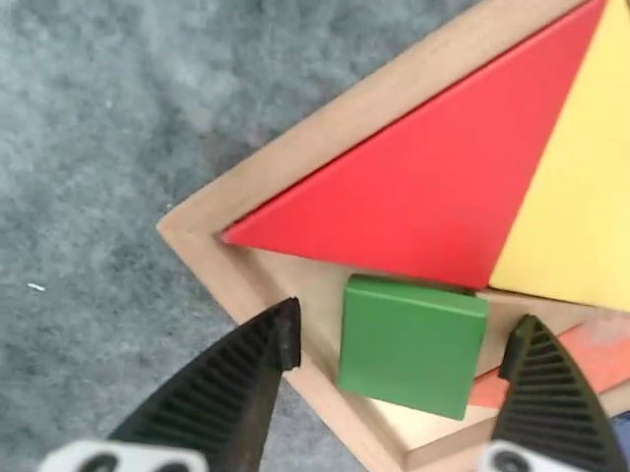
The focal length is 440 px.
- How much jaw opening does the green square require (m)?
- Around 0.035 m across.
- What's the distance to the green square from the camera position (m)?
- Roughly 0.116 m.
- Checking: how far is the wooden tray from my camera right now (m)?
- It's 0.100 m away.
